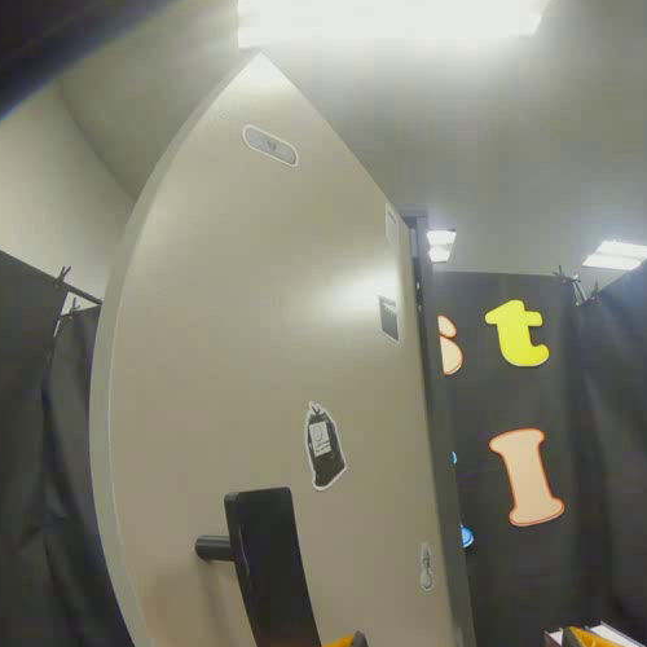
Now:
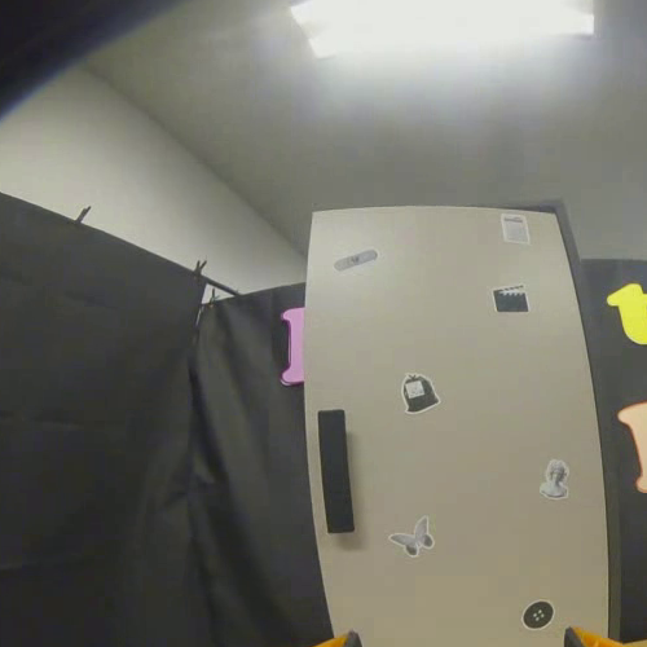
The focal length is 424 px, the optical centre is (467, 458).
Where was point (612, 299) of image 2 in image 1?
[491, 316]
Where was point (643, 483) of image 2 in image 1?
[517, 515]
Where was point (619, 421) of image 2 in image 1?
[490, 450]
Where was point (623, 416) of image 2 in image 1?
[495, 444]
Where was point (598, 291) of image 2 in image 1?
[476, 307]
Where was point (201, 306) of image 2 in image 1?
[60, 317]
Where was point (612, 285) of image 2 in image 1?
[493, 301]
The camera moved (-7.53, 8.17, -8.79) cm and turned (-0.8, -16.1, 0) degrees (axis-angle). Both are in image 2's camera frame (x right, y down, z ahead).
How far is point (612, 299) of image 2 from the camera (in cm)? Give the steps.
In image 1: (491, 316)
Lens distortion: too large to triangulate
Depth ≈ 133.4 cm
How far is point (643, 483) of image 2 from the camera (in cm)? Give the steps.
In image 1: (517, 515)
Lens distortion: too large to triangulate
Depth ≈ 117.1 cm
